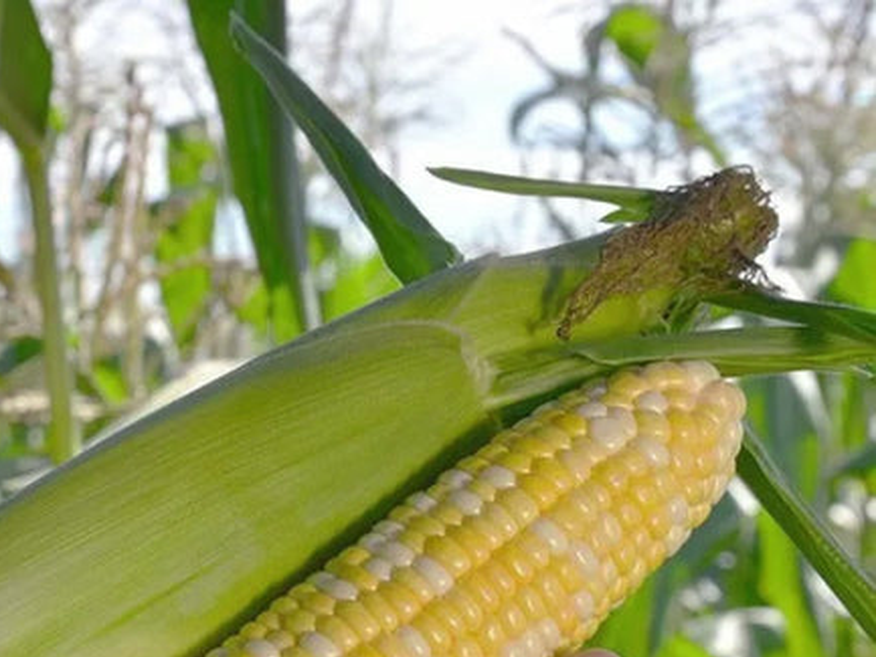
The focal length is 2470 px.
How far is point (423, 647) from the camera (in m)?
0.575
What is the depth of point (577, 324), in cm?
58.5
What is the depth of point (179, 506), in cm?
56.5
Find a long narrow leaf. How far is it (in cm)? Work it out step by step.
Position in the image: (353, 168)
Edges: (233, 15), (433, 271)
Size in pixels = √((433 − 233)² + (271 − 15)²) = 325 px
Physical size ≈ 8.5 cm
Depth = focal length × physical size ÷ size in pixels = 2470 × 8.5 ÷ 325 = 64.6 cm
